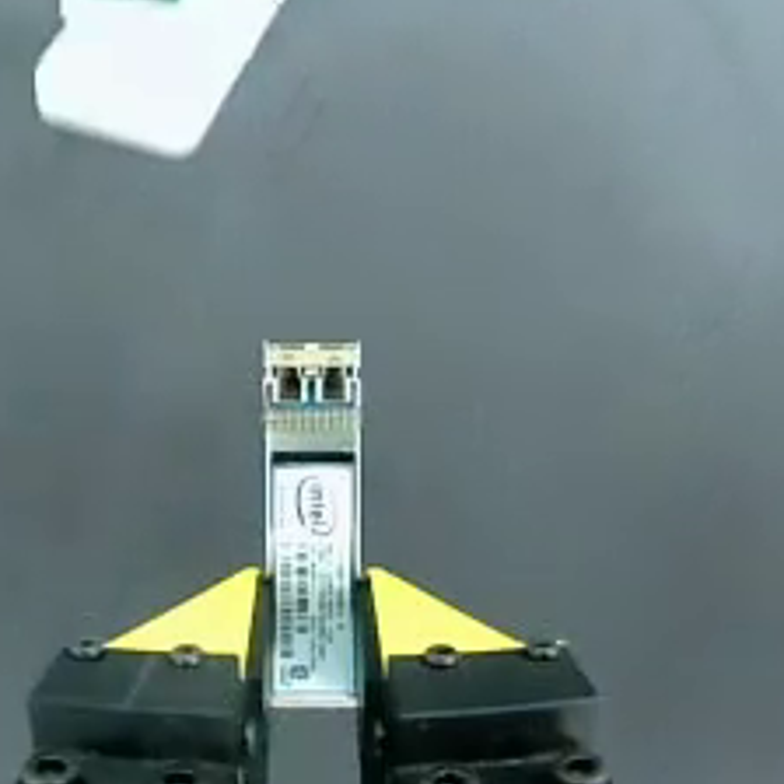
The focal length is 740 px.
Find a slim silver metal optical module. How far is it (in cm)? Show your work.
Position in the image: (313, 379)
Edge pixels: (267, 525), (358, 525)
Size in the image = 358 − 267 = 91 px
Real size ≈ 1.4 cm
Distance from the camera = focal length × real size / size in the image = 740 × 1.4 / 91 = 11.4 cm
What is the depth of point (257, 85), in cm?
28.9
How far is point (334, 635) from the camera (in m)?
0.106
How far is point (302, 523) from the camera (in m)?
0.112
